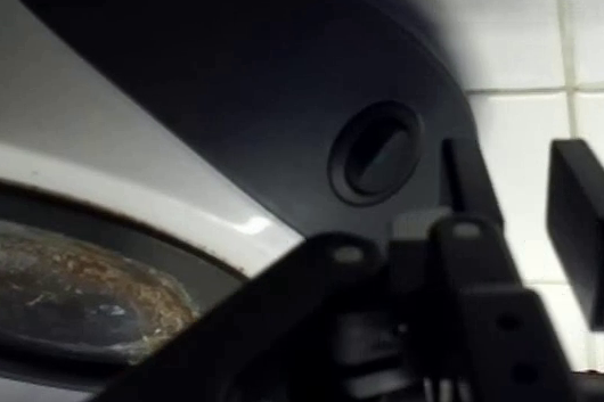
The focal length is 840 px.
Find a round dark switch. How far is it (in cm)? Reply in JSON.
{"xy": [378, 144], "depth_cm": 16.3}
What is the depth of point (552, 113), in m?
0.213
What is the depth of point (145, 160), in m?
0.146
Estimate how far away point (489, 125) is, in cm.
22.2
